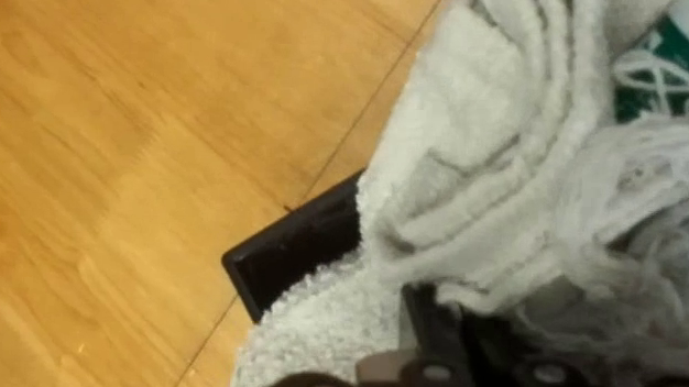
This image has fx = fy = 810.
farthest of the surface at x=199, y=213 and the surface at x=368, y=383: the surface at x=199, y=213
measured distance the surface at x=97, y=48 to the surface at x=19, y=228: 4.2 in
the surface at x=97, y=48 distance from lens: 15.2 in
